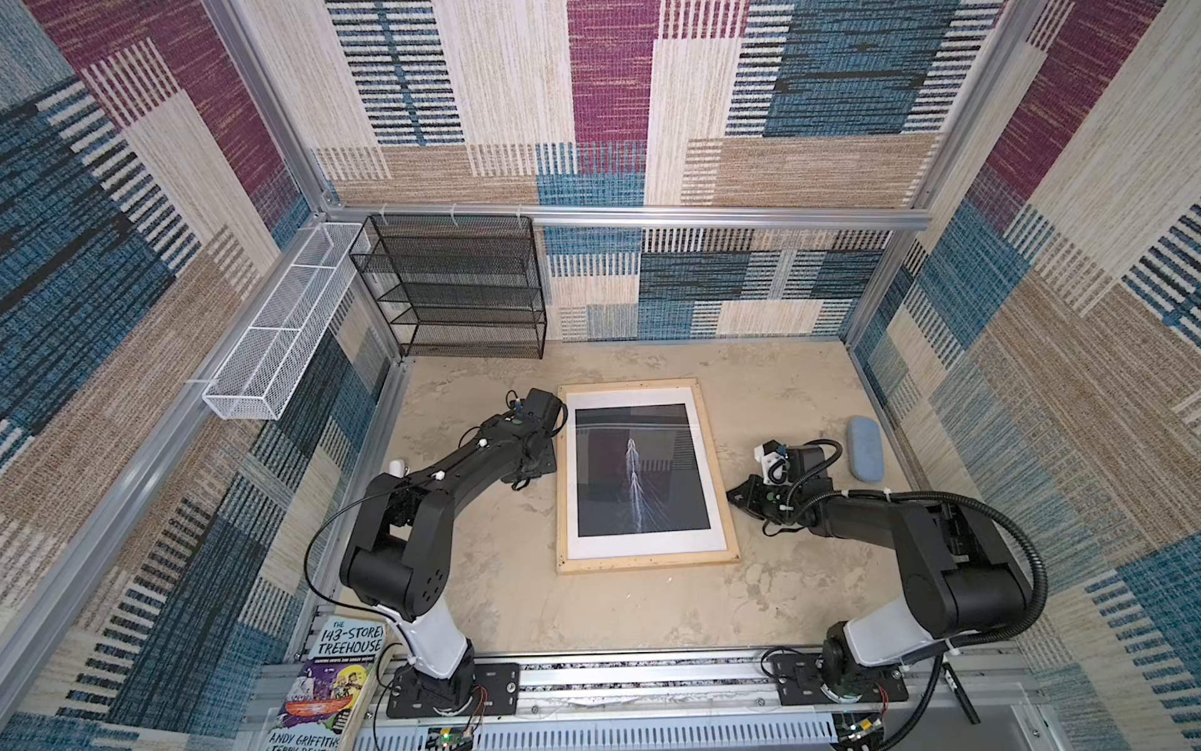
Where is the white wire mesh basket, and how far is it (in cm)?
(261, 378), 71.5 cm
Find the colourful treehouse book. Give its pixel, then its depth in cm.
(343, 659), 75.9 cm
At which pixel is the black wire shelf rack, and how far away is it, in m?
(447, 285), 1.128 m
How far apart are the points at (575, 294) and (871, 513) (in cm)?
80.0
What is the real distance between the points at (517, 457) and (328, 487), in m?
0.546
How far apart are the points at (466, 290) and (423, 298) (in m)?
0.110
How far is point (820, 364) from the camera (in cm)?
119.2
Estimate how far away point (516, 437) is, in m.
0.657
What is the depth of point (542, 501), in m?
0.959
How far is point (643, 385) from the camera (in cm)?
112.7
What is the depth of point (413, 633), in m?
0.537
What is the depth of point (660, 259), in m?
1.093
